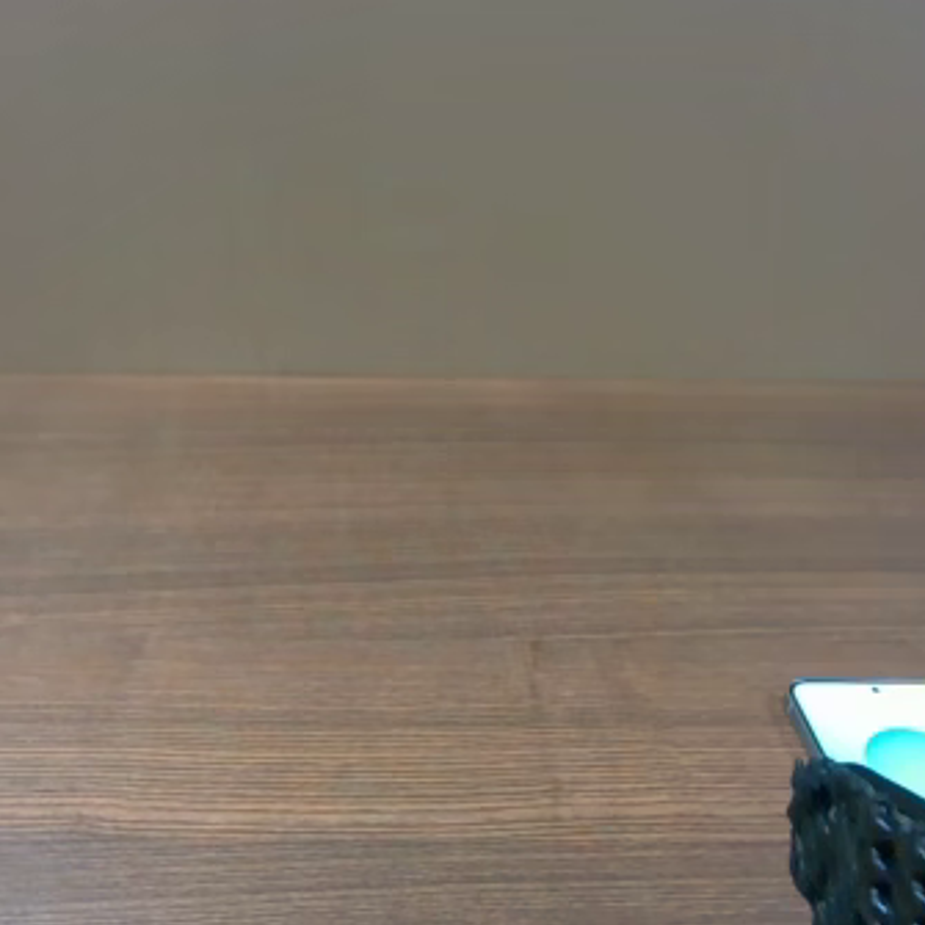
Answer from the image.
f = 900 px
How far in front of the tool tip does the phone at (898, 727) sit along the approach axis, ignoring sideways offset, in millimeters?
192 mm.

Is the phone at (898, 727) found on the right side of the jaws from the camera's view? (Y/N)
Y.

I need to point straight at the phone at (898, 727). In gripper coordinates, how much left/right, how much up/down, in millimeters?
192 mm to the right, then 159 mm down.

